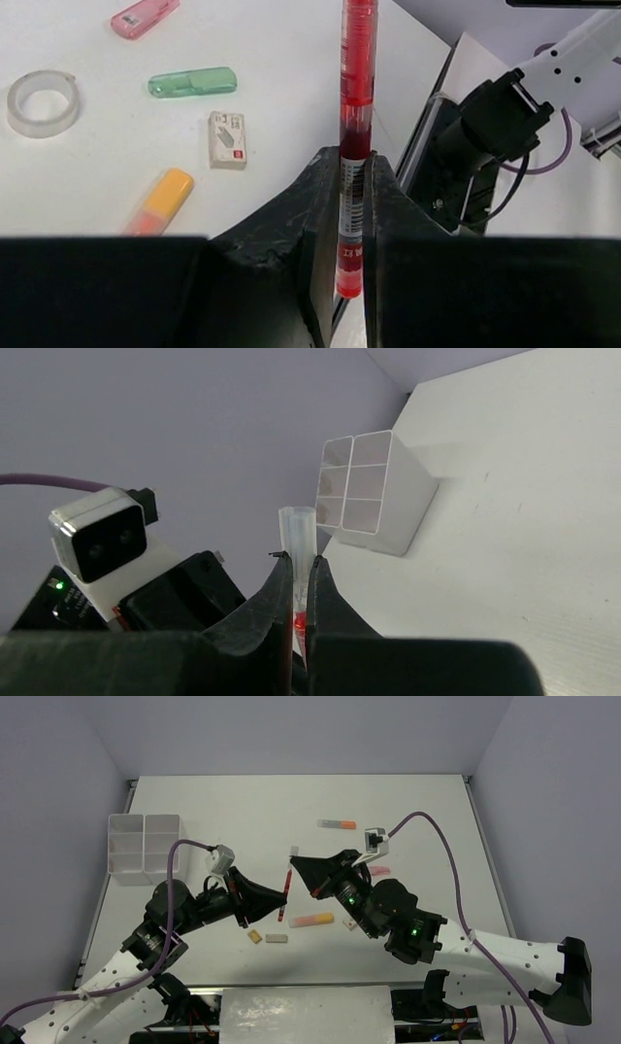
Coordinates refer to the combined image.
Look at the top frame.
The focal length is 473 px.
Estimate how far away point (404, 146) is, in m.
0.574
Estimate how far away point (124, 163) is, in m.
0.385
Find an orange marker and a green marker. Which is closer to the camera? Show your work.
Orange marker: at (162, 200), depth ~ 37.1 cm
Green marker: at (193, 81), depth ~ 45.4 cm
Compare the depths: 37.1 < 45.4
Closer to the camera: orange marker
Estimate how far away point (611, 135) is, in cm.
78.2
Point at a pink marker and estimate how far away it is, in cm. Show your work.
Position in the image: (145, 14)
Edges: (139, 2), (153, 27)
Size in the image = sqrt((153 - 139)**2 + (27 - 2)**2) = 29 px
True size ~ 2.9 cm
Distance = focal length * true size / size in the image = 473 * 2.9 / 29 = 47.3 cm
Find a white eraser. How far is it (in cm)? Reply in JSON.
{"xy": [230, 140], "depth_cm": 43.3}
